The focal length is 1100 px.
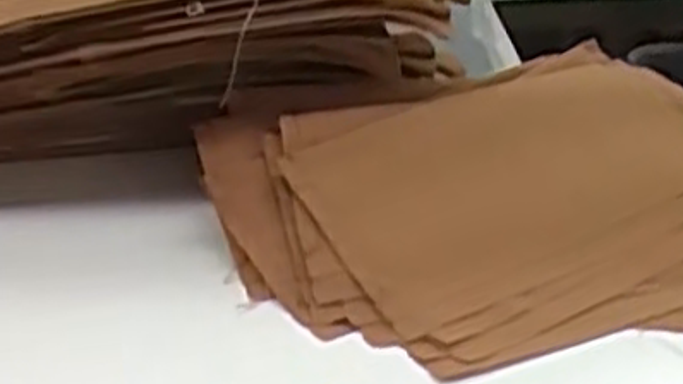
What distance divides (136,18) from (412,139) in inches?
5.53

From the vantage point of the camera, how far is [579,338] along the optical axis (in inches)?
17.81

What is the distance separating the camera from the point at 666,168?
1.712 feet

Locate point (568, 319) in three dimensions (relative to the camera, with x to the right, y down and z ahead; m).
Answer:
(0.094, 0.053, 0.459)

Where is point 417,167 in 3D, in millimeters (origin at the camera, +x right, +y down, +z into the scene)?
(35, -11, 498)

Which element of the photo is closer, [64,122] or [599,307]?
[599,307]

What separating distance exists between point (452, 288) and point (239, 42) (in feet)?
0.518

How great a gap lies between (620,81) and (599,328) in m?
0.165

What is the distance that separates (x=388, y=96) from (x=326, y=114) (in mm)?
36

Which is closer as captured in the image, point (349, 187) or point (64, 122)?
point (349, 187)

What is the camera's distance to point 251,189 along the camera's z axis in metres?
0.509

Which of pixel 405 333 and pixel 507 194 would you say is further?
pixel 507 194

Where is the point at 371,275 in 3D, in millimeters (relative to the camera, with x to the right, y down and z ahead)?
(13, 35, 464)

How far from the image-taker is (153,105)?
0.566 m

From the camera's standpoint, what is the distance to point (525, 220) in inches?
19.10

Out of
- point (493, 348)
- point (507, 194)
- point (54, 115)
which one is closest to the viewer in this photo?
point (493, 348)

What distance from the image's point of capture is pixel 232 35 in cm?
52.9

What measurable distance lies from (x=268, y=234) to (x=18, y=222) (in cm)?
12.3

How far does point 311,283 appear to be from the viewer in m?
0.466

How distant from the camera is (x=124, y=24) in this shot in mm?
510

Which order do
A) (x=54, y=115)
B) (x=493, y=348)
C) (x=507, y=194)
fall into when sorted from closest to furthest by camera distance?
(x=493, y=348) → (x=507, y=194) → (x=54, y=115)

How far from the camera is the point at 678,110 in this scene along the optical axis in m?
0.552

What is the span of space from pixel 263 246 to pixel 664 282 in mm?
176
